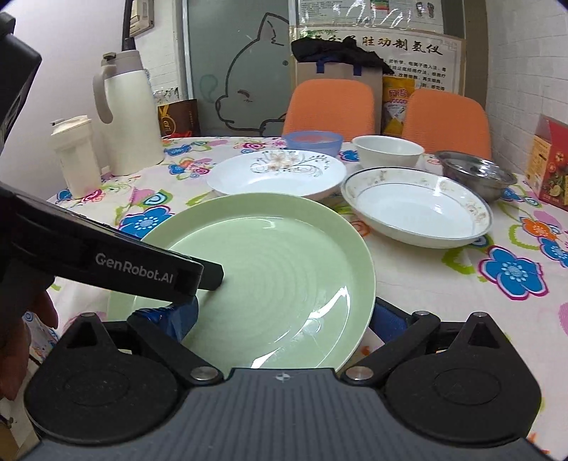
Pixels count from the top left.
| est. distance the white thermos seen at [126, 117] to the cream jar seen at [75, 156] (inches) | 4.9 |
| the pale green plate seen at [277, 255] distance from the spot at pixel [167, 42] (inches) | 82.7 |
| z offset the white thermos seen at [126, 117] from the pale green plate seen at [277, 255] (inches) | 9.1 |
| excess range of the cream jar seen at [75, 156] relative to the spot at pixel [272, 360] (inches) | 8.8 |
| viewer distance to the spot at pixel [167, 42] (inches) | 56.8 |
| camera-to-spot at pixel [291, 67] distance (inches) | 51.8 |
